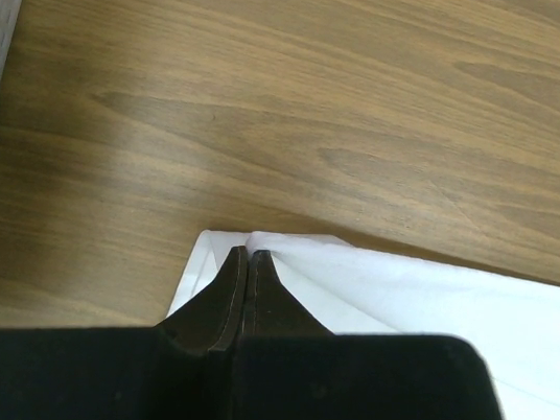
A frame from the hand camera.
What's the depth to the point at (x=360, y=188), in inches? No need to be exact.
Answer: 9 inches
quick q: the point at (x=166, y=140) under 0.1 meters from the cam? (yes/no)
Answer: No
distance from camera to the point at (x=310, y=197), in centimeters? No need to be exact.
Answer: 23 centimeters
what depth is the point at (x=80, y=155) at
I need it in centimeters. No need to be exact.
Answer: 21 centimeters
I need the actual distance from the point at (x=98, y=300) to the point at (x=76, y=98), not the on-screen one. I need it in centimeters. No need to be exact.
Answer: 11 centimeters
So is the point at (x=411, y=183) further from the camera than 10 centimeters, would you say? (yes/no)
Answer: Yes
